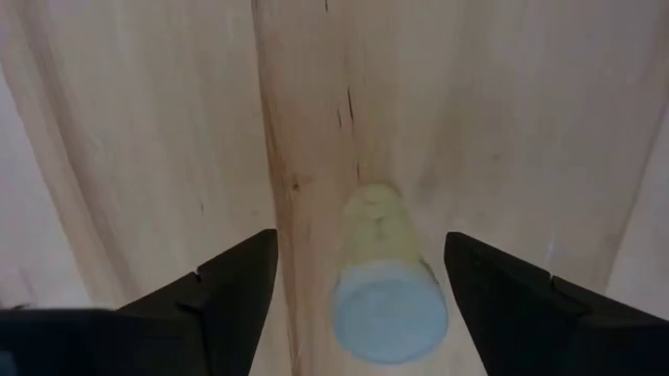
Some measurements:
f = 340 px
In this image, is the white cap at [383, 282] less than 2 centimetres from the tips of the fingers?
No.

